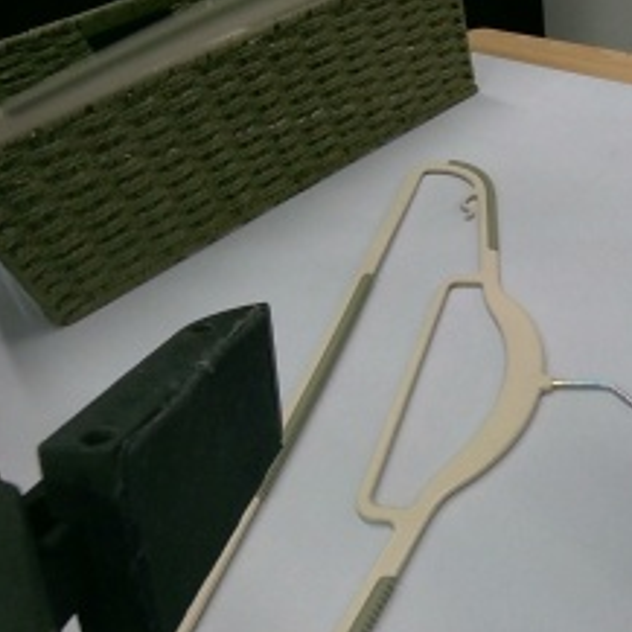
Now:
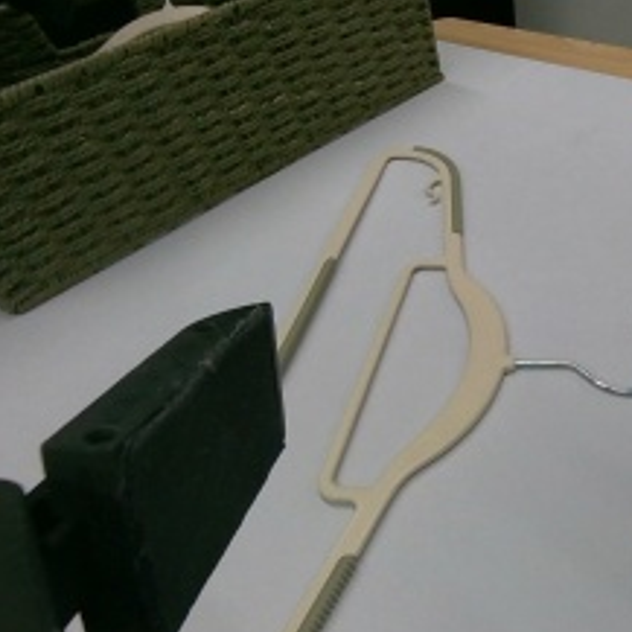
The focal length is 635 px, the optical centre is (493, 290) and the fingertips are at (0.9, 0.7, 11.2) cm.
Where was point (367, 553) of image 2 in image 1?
[406, 574]
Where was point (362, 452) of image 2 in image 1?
[399, 473]
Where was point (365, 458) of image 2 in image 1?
[403, 479]
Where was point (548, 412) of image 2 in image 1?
[586, 434]
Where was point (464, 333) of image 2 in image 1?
[501, 352]
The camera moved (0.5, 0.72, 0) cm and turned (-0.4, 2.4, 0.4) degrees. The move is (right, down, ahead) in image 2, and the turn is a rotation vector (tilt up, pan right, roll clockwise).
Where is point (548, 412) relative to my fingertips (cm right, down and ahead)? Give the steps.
Same point in image 1: (586, 434)
Lens distortion: small
Corrected for the turn = (586, 434) rotated by (0.4, -2.4, -0.4) degrees = (560, 428)
Parallax in y = 428 - 412 = 16 px
Pixels from centre = 428 - 290 = 138 px
Depth = (focal length * move down - pixels from centre * move ahead) / parallax = (635 * 0.72 - 138 * 0) / 16 = (457.2 - 0) / 16 = 457.2 / 16 = 28.6 cm
Right of the camera = (x - centre x) * depth / focal length = (548 - 493) * 28.6 / 635 = 2.5 cm
Down from the camera = (y - centre y) * depth / focal length = (412 - 290) * 28.6 / 635 = 5.5 cm
From the fingertips = (right, down, depth) - fingertips = (2.5, 5.5, 28.6) - (0.9, 0.7, 11.2) = (1.6, 4.8, 17.4) cm
Between the fingers? no
